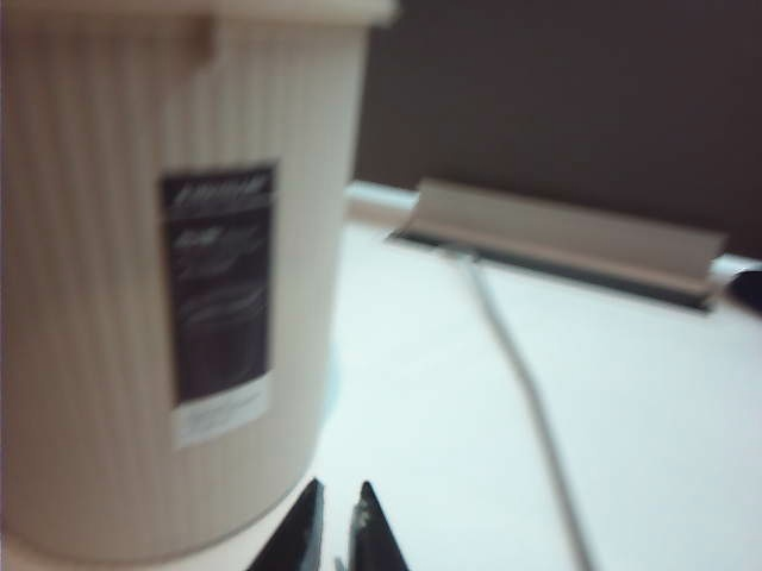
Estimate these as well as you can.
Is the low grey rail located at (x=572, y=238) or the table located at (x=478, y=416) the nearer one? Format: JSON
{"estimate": "table"}

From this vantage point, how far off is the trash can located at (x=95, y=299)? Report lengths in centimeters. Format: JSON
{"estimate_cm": 19.4}

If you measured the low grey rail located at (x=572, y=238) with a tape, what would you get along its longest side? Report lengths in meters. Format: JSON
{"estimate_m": 0.369}

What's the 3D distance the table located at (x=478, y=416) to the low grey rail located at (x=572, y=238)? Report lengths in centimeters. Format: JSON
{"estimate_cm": 37.0}

